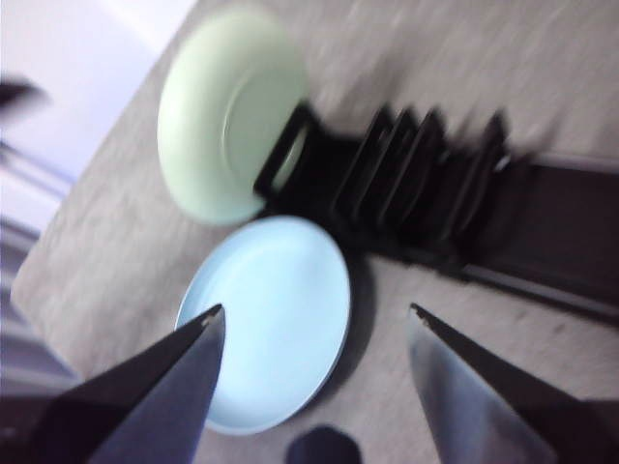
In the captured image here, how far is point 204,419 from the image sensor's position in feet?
0.312

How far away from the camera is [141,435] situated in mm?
70

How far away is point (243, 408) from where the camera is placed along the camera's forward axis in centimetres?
38.6

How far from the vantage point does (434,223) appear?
0.359 meters

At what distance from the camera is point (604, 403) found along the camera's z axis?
6.0 cm

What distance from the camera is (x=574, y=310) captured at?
0.949 feet

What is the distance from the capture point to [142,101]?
0.791 meters

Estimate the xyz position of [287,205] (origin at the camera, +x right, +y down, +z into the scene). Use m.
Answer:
(-0.031, -0.026, 0.455)

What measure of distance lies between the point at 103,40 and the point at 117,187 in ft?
2.103

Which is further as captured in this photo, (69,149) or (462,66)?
(69,149)

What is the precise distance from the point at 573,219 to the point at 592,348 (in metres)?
0.091

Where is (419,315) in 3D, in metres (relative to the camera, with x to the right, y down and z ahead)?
(0.027, 0.022, 0.115)

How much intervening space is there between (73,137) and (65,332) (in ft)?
2.738

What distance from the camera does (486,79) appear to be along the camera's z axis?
41.9 centimetres

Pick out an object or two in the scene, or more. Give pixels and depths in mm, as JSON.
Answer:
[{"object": "green plate", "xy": [227, 111], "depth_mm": 345}]

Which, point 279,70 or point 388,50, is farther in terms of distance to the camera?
point 388,50

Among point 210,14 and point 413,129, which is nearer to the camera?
point 413,129

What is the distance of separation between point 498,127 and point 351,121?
0.211 meters
